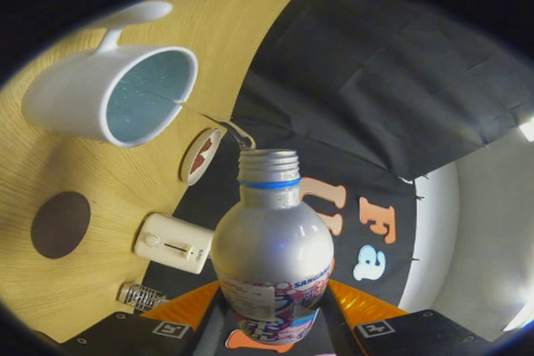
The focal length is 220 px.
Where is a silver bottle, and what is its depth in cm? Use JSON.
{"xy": [273, 244], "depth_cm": 9.1}
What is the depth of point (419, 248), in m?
1.290
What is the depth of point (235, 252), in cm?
9.5
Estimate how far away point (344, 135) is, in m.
0.928
